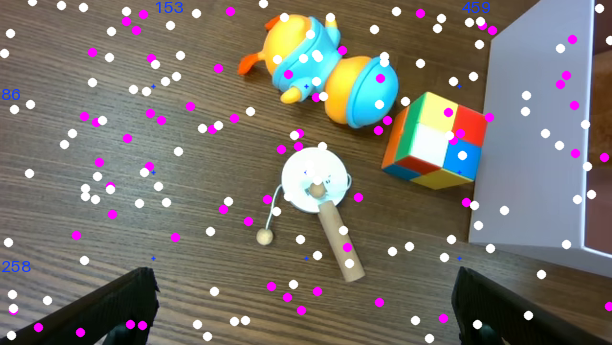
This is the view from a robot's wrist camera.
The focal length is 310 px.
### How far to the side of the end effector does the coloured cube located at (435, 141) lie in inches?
3.4 to the right

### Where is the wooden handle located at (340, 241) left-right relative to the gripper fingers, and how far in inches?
1.0 to the right

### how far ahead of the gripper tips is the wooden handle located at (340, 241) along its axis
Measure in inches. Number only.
4.2

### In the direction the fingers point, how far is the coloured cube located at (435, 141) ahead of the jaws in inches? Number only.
5.0

